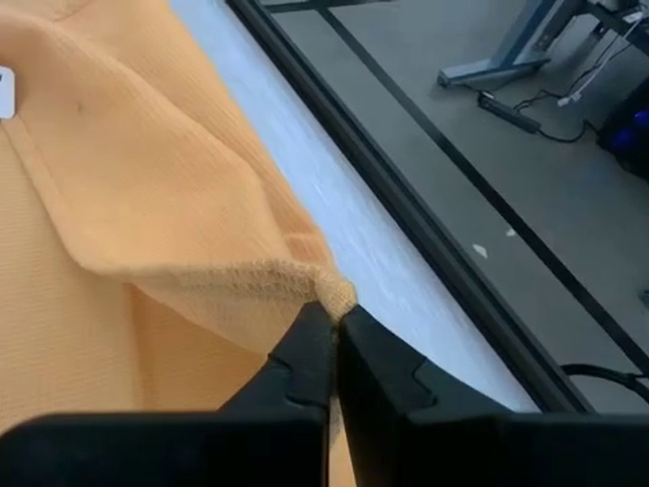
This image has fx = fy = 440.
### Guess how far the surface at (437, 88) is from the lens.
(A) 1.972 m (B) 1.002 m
(A) 1.972 m

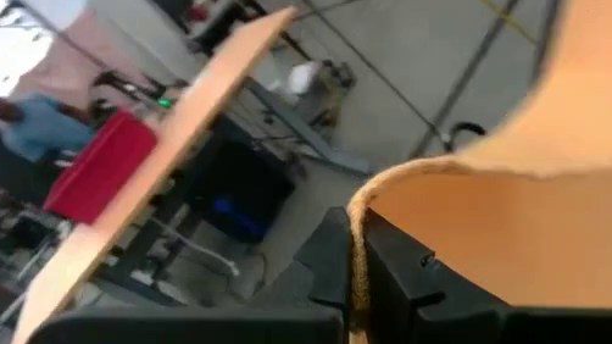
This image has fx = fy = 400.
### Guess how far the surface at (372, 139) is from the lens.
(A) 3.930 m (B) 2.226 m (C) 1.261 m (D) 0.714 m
(B) 2.226 m

